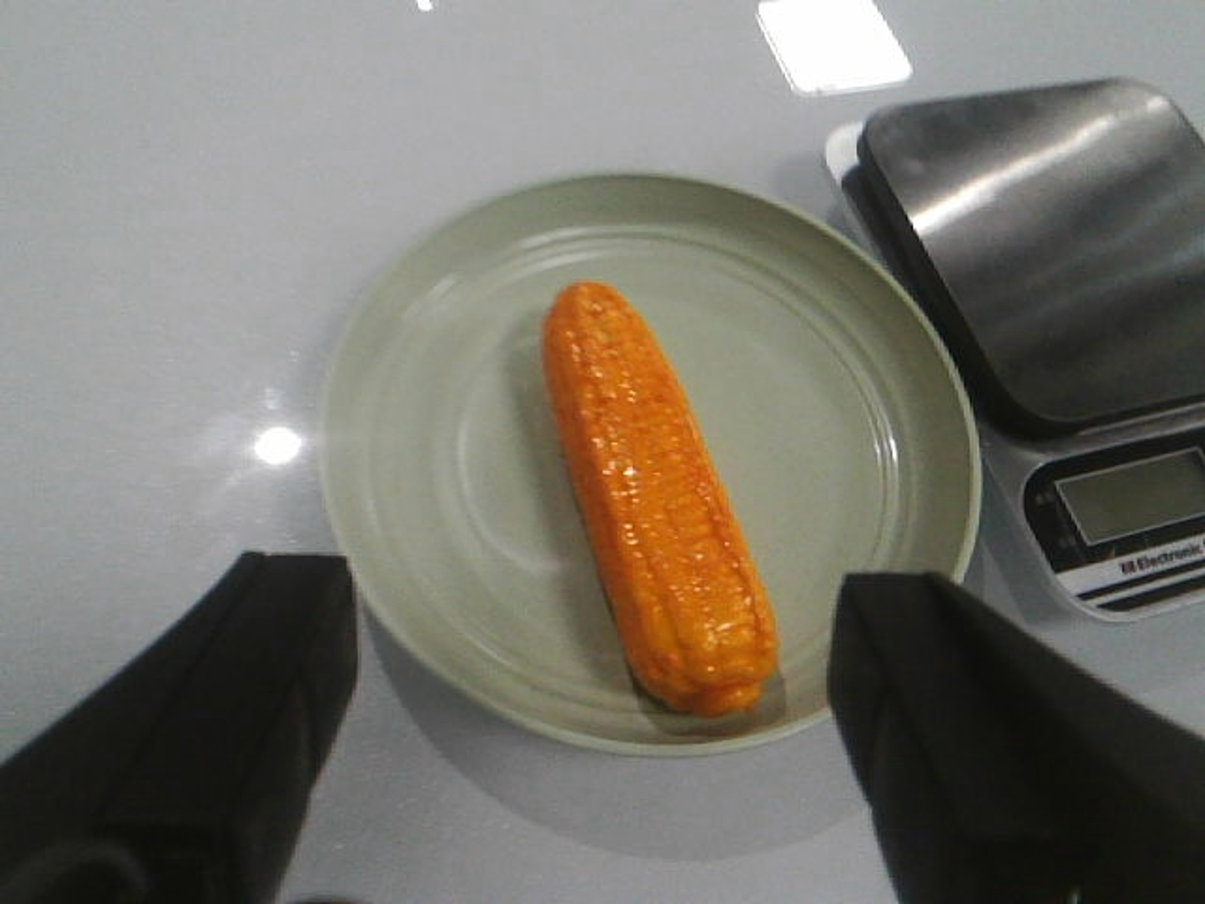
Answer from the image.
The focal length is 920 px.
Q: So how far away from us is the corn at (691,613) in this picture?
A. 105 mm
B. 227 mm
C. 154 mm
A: B
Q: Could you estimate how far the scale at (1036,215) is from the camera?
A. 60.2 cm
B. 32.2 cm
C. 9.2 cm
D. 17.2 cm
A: B
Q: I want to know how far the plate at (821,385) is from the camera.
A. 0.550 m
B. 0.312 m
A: B
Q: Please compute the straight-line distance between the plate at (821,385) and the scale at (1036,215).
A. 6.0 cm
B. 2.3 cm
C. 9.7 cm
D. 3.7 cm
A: C
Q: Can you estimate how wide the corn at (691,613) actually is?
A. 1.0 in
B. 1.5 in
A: B
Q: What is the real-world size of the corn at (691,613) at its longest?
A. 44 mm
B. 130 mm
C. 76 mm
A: B
